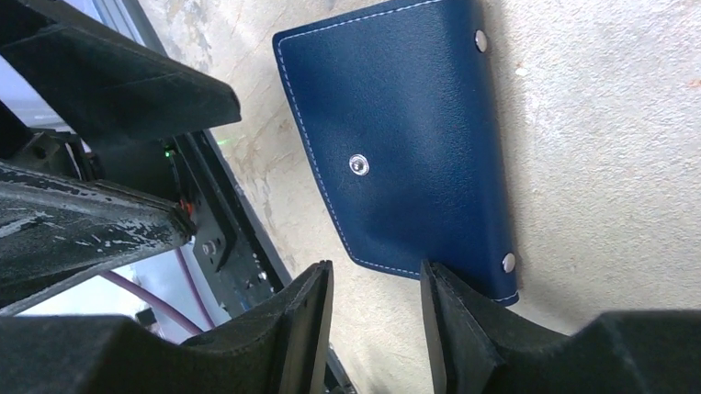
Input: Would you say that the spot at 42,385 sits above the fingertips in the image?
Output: no
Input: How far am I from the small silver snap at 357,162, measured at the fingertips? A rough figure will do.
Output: about 4 cm
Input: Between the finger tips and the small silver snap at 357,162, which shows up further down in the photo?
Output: the finger tips
